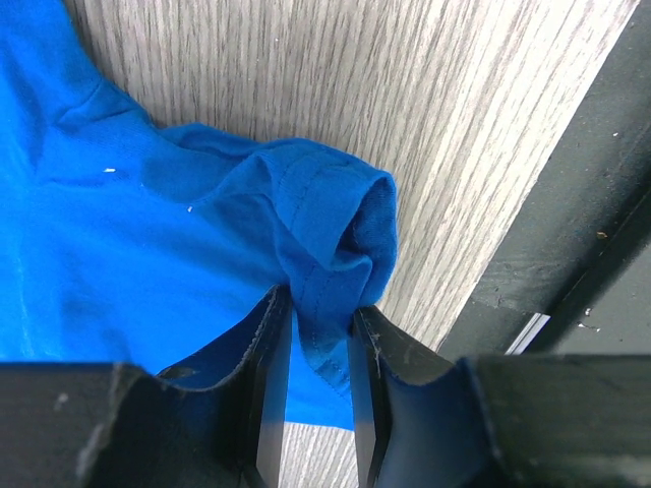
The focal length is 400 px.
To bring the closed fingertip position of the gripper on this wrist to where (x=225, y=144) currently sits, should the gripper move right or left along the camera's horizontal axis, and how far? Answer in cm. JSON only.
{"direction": "left", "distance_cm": 2.5}

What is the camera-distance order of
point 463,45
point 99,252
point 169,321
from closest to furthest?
point 463,45
point 99,252
point 169,321

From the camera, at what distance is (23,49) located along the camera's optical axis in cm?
10.1

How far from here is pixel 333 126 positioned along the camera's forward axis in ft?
0.37

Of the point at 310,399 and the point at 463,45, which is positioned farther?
the point at 310,399

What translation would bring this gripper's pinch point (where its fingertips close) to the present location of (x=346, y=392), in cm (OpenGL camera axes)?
(1.1, -4.2, -1.4)

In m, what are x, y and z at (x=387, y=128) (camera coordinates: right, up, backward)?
(0.017, 0.033, -0.111)

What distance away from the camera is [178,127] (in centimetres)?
11.3

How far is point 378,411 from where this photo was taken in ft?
0.21

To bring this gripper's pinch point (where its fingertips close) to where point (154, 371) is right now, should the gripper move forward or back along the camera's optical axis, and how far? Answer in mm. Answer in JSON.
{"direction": "forward", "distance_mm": 30}

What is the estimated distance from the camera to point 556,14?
9.1 centimetres

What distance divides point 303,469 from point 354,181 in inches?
8.10

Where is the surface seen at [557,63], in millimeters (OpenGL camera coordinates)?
(57, 45, -97)

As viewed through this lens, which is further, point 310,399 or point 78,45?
point 310,399

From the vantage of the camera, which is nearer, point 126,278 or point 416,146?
point 416,146

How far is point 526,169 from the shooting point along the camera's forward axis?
0.373 feet

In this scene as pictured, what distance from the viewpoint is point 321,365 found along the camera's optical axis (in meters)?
0.15

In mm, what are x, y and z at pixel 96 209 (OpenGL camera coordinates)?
(-74, 12, -128)

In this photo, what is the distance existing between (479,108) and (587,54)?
0.03 metres

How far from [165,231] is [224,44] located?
6.1 centimetres

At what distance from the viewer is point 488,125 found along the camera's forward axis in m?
0.11

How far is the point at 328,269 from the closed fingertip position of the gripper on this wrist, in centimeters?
3.4

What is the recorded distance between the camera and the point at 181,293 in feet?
0.49

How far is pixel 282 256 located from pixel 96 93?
0.07 meters

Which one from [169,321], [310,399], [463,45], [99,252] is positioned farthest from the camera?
[310,399]

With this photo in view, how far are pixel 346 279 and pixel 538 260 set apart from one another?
0.270 feet

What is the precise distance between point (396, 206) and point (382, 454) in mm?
67
